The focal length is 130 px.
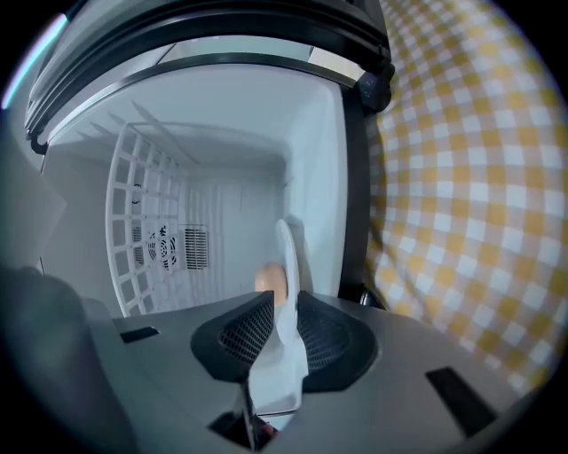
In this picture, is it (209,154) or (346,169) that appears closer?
(346,169)

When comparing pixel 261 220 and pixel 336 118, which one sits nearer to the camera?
pixel 336 118

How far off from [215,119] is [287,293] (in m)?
0.209

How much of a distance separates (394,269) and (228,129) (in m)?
0.212

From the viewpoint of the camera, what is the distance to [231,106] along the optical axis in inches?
3.72

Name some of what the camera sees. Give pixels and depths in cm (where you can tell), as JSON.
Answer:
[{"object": "white wire shelf", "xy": [134, 204]}, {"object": "egg", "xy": [269, 279], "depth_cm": 15.3}]

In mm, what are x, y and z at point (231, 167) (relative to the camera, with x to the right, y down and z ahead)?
(-108, -119, 243)

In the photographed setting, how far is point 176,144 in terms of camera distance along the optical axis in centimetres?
13.9

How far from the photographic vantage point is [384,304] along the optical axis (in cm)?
8.4

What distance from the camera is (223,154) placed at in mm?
190

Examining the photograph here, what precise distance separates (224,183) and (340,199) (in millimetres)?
246

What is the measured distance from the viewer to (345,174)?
3.19 inches

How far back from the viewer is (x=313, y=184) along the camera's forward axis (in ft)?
0.362

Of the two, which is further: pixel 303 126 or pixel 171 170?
pixel 171 170

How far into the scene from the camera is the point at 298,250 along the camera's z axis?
0.128 m

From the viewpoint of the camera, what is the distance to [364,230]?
0.288 ft

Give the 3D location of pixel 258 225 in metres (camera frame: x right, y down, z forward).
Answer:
(-0.056, -0.002, 0.273)

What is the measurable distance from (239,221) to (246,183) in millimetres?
78
